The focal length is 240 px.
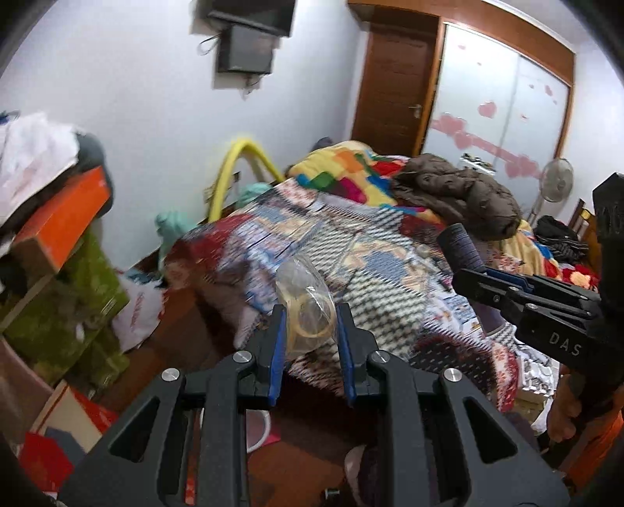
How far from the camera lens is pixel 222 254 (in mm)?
548

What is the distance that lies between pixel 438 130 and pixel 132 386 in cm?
283.3

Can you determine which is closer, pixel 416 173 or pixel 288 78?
pixel 416 173

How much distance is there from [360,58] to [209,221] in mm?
2711

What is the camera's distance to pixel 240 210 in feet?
2.603

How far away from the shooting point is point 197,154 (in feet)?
3.615

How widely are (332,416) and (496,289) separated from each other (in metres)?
0.778

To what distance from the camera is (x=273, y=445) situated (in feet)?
1.863

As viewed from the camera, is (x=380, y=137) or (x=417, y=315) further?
(x=380, y=137)

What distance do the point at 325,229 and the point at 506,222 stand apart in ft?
1.915

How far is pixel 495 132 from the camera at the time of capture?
1.589 meters

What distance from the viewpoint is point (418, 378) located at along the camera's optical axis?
0.066 metres

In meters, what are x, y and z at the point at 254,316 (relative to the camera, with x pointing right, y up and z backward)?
(-0.127, -0.142, -0.499)

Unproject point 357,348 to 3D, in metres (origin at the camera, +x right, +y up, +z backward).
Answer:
(0.017, -0.036, -0.083)

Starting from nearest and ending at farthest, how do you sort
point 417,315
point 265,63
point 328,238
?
point 417,315 < point 328,238 < point 265,63

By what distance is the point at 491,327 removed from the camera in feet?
0.424

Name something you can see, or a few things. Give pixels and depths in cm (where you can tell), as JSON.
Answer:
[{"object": "patchwork quilt", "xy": [374, 265], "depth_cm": 60.6}, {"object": "crumpled clear plastic bag", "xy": [306, 307]}, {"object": "white plastic bag", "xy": [139, 307], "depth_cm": 73.1}, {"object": "brown jacket", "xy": [460, 194], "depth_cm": 71.2}]

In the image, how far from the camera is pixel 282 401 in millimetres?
697
